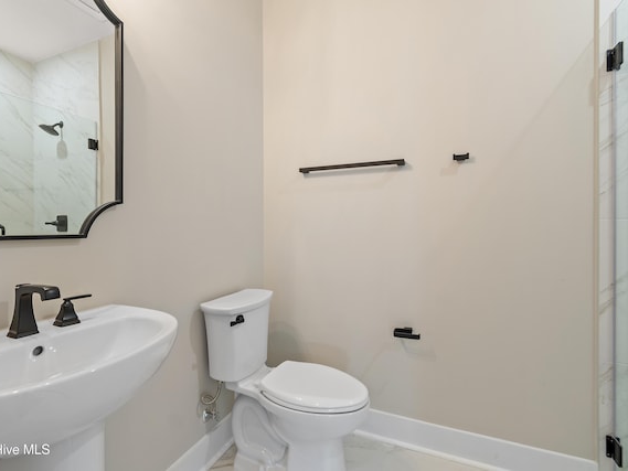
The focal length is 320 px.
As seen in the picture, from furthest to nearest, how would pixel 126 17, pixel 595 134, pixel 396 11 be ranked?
1. pixel 396 11
2. pixel 595 134
3. pixel 126 17

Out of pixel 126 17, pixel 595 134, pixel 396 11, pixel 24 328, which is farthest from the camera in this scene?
pixel 396 11

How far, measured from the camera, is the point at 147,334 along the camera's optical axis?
903 mm

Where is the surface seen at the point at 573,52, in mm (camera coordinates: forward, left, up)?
(1374, -1077, 763)

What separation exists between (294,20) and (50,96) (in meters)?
1.41

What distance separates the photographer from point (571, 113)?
139cm

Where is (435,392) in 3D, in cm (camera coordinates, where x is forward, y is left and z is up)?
(161, -60, -77)

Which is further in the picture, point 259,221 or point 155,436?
point 259,221

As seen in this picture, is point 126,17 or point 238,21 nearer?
point 126,17

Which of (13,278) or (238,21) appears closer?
(13,278)

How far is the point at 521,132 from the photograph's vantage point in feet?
4.75

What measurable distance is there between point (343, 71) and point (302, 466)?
188 cm

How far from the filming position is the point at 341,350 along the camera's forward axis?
176cm

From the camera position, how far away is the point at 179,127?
1318 millimetres

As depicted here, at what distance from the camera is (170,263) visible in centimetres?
127

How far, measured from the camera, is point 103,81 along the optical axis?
102cm

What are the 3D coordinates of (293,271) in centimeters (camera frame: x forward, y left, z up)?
(187, 12, -21)

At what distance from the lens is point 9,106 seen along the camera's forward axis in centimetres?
80

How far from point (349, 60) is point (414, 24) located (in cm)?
34

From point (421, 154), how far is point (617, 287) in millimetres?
950

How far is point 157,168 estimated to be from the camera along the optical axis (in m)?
1.22

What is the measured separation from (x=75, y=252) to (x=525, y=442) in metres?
1.97

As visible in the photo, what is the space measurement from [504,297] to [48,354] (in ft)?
5.53
